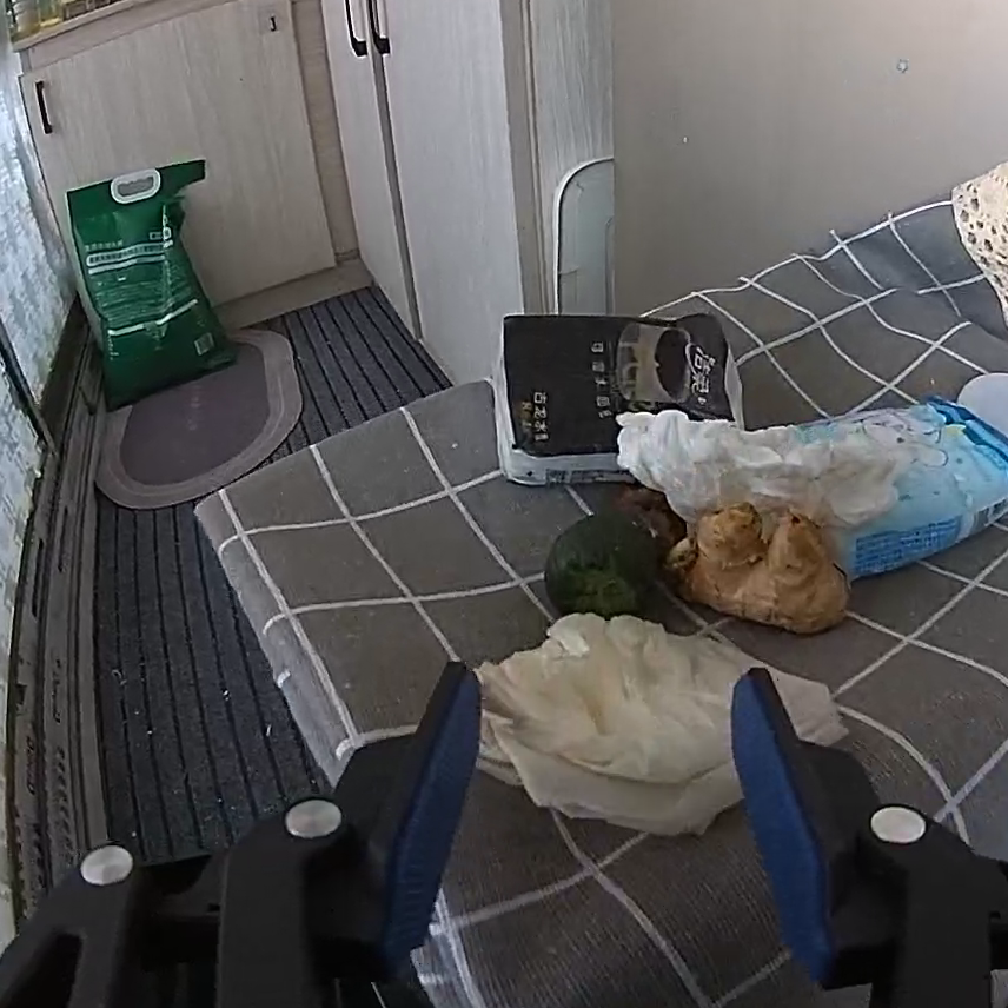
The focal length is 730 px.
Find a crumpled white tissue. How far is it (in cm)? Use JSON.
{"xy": [727, 457], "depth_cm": 17.8}
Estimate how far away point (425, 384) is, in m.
1.116
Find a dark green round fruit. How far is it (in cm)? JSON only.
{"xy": [603, 571], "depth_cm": 17.4}
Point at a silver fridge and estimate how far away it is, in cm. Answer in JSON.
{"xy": [844, 74], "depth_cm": 31.1}
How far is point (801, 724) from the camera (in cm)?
14.1
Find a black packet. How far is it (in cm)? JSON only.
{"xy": [609, 398], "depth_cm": 21.8}
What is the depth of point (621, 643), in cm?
15.9
